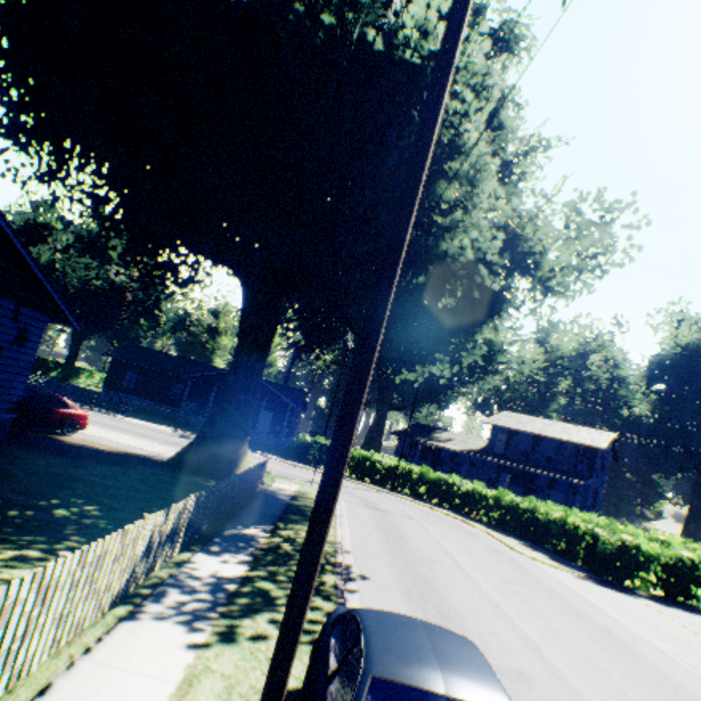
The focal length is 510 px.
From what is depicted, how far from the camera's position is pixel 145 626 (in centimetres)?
686

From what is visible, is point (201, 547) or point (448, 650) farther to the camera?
point (201, 547)

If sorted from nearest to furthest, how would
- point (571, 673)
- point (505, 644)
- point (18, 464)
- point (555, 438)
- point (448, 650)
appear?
point (448, 650) < point (571, 673) < point (505, 644) < point (18, 464) < point (555, 438)

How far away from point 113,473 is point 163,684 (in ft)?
41.7

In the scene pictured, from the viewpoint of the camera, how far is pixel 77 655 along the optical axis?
18.9 feet

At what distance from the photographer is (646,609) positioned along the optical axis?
18023mm

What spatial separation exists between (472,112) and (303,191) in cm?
622

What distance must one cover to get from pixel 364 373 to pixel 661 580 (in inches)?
953

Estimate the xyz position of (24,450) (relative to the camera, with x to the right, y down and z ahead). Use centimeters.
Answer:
(-1084, 334, 1696)

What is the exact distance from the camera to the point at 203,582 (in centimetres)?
906

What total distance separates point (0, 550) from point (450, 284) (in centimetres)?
1565

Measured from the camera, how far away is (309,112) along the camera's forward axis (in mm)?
17900

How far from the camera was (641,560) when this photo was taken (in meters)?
22.1

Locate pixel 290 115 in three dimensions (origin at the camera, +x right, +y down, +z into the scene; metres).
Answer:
(-1.95, -7.67, 17.18)

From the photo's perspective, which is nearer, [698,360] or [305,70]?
[305,70]

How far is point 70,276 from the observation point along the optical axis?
56727 mm

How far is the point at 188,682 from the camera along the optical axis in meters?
5.78

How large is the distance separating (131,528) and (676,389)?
79429mm

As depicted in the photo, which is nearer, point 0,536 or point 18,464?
point 0,536

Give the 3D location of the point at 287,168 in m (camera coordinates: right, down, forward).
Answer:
(-2.03, -5.87, 16.85)

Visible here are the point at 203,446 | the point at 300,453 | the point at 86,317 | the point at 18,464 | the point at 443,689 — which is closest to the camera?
the point at 443,689

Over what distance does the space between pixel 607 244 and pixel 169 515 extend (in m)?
21.2

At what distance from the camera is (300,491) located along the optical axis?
78.2ft
